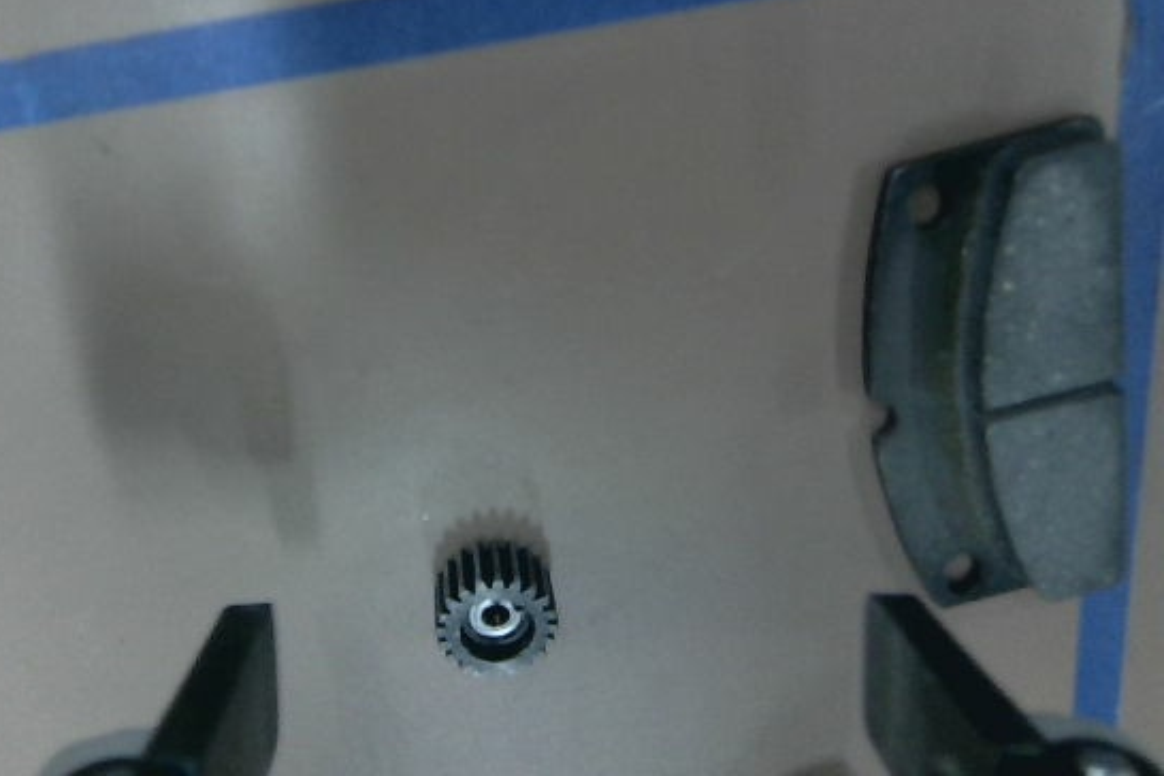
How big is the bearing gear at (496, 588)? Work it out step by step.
Physical span ≈ 2.3 cm
Opposite edges: (496, 542), (496, 672)
Span in pixels = 672 − 542 = 130 px
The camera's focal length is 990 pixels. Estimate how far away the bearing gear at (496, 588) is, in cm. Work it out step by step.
Distance = focal length × physical span / span in pixels = 990 × 2.3 / 130 = 17.5 cm
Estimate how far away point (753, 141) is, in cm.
15.7
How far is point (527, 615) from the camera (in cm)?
17.6
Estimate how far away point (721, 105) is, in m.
0.15
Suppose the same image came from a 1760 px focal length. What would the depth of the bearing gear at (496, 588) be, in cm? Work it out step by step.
Distance = focal length × physical span / span in pixels = 1760 × 2.3 / 130 = 31.1 cm
